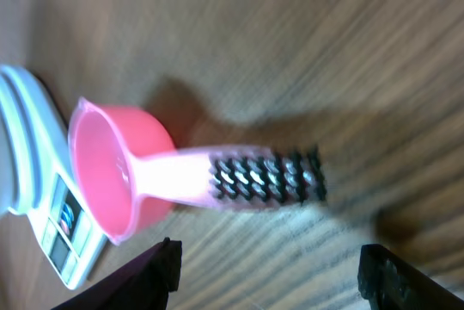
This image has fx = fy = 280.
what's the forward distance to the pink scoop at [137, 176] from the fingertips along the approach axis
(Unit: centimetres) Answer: 3.7 cm
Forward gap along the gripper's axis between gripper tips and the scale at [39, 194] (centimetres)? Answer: 14.4 cm
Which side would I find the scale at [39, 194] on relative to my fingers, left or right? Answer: left
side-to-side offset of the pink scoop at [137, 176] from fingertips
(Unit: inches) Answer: left by 2.4 in
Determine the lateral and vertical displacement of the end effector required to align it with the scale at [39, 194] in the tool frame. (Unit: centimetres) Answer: left by 21.5 cm, down by 6.8 cm
